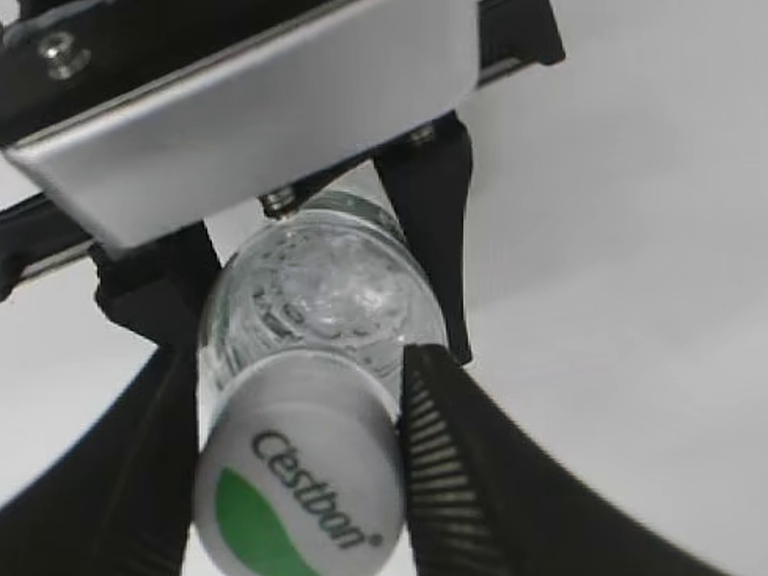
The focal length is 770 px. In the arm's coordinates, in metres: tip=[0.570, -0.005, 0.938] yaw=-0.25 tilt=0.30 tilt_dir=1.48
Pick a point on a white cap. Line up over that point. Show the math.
White cap: pixel (299, 496)
Going straight down, the gripper lands at: (303, 403)
Offset right in the picture ~ -0.001 m
Offset up in the picture ~ -0.008 m
Picture right, in the arm's axes = (cos(yaw), sin(yaw)) = (cos(-0.25), sin(-0.25)) = (0.969, -0.247)
Picture up, in the arm's axes = (-sin(yaw), cos(yaw)) = (0.247, 0.969)
Move = offset right * picture right + offset up * picture up = -0.001 * (0.969, -0.247) + (-0.008) * (0.247, 0.969) = (-0.003, -0.008) m
Goal = tip + move = (0.570, -0.005) + (-0.003, -0.008) = (0.567, -0.013) m
Distance to move = sqrt((-0.003)**2 + (-0.008)**2) = 0.009 m
Lined up before moving (within 0.02 m)? 0.009 < 0.02, so yes
